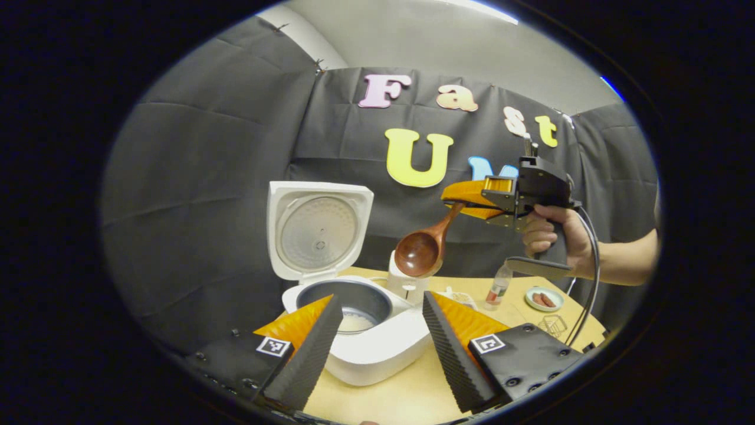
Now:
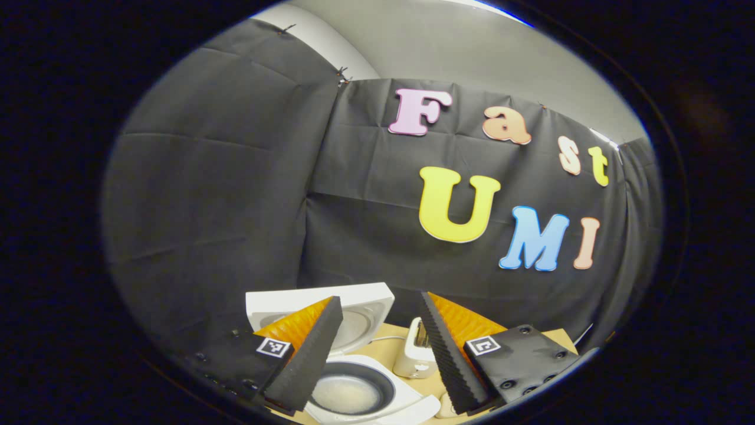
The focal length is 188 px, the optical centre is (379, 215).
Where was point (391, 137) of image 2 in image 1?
[361, 110]
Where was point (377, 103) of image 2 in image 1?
[349, 86]
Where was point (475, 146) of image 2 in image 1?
[430, 113]
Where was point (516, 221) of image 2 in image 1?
[473, 169]
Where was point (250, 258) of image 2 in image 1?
[244, 215]
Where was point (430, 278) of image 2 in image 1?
[401, 221]
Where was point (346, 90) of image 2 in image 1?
[323, 77]
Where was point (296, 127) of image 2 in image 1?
[282, 105]
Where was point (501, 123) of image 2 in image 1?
[452, 96]
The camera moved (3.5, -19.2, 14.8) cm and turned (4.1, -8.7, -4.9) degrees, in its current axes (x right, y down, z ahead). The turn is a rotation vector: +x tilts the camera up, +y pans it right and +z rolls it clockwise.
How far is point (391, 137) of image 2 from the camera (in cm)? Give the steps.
In image 1: (361, 110)
Lens distortion: too large to triangulate
Estimated depth ~ 79.7 cm
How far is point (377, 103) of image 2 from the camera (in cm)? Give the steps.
In image 1: (349, 86)
Lens distortion: too large to triangulate
Estimated depth ~ 80.3 cm
